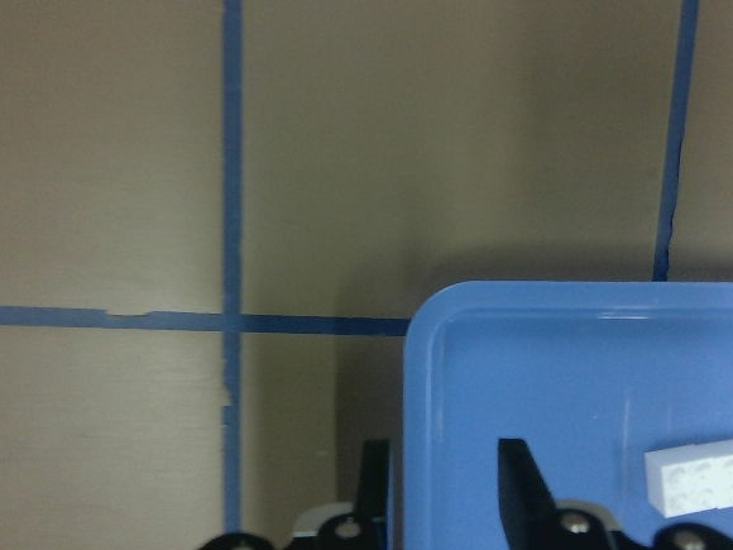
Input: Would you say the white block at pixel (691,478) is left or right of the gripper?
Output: Confirmed: right.
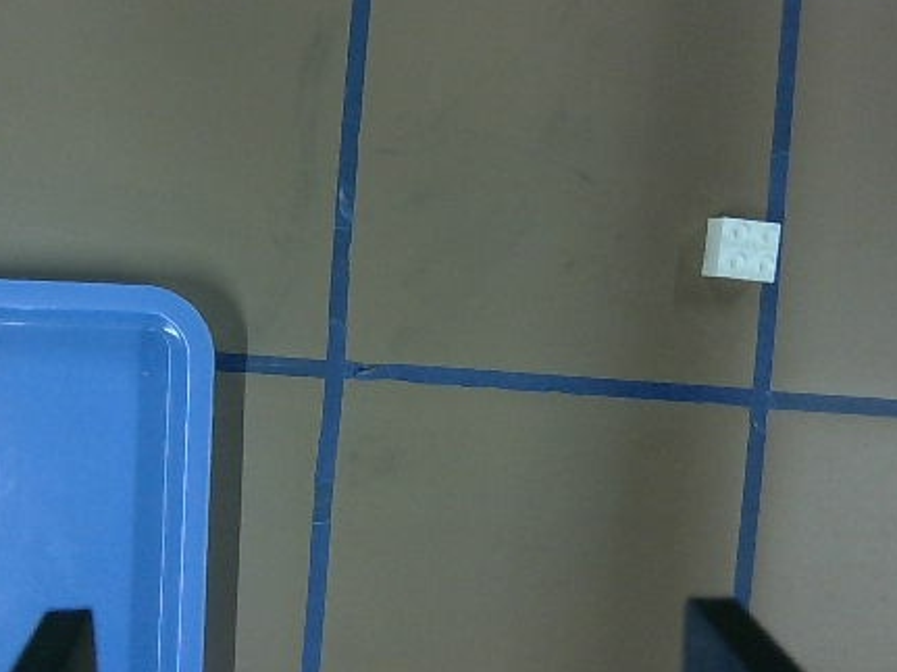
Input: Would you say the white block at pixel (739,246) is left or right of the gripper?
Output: Confirmed: right.
